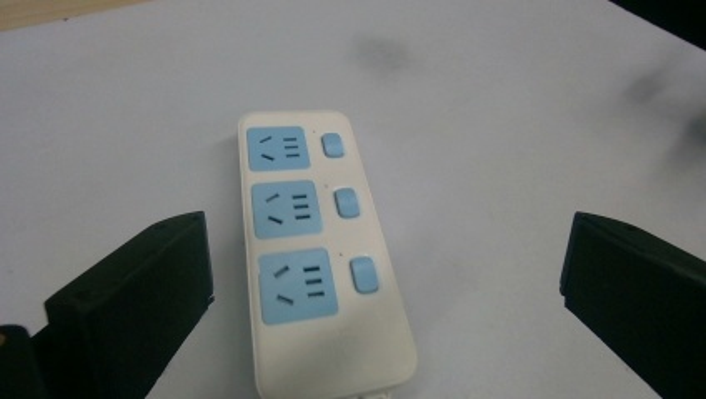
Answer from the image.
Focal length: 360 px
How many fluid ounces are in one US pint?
16 fluid ounces

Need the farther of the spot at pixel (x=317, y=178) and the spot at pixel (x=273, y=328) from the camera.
the spot at pixel (x=317, y=178)

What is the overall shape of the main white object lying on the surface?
It is a long rectangle with rounded corners.

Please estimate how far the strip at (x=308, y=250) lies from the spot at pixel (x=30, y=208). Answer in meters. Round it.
0.16 m

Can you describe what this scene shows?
A white power strip with light blue socket panels and matching switches lies on a pale, smooth surface. Dark gripper fingers reach in from the left and right sides. A bit of a wood-coloured surface shows in the top left corner.

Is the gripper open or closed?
Open

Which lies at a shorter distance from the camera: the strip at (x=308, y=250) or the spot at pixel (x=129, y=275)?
the spot at pixel (x=129, y=275)

